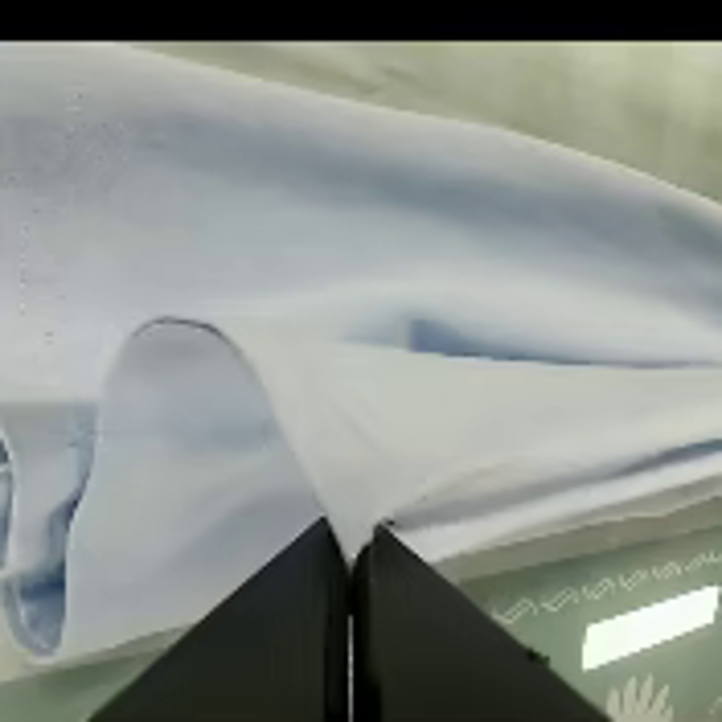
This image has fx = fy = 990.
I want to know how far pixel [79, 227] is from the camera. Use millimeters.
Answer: The depth is 248 millimeters.
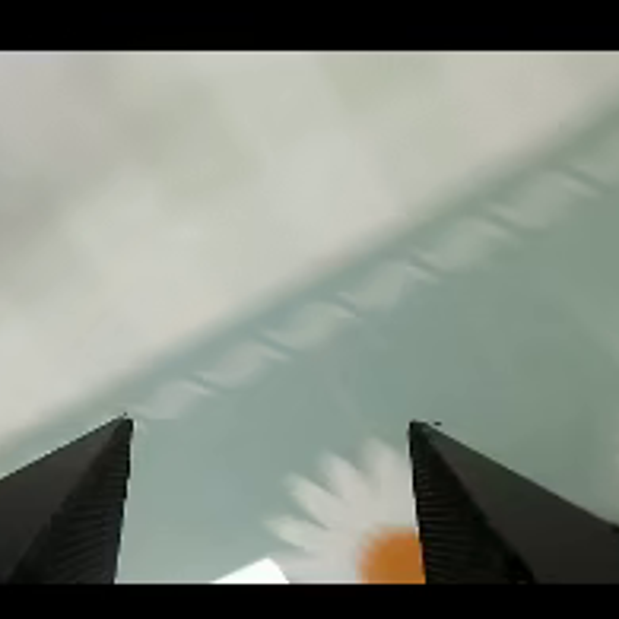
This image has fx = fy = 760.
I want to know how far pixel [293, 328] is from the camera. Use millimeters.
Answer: The depth is 309 millimeters.
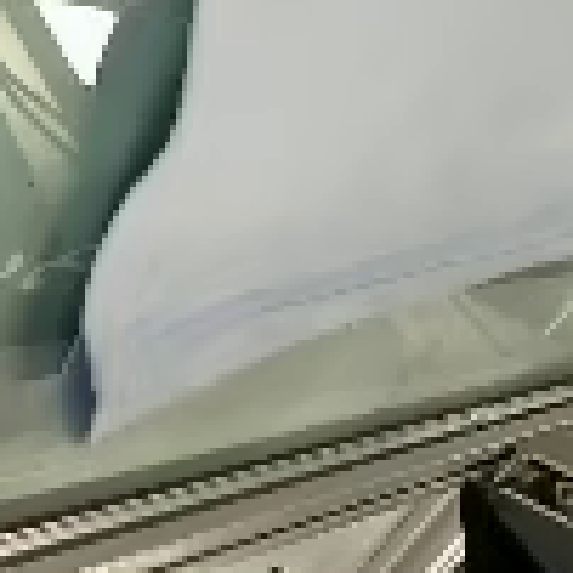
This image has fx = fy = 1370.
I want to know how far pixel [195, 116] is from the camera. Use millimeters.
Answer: The depth is 225 millimeters.
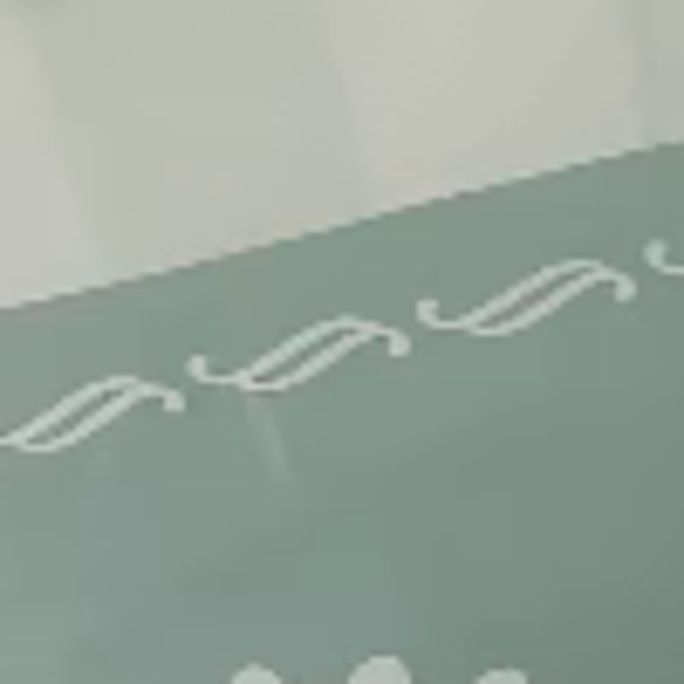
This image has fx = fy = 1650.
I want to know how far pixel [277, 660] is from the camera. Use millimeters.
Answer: The depth is 269 millimeters.
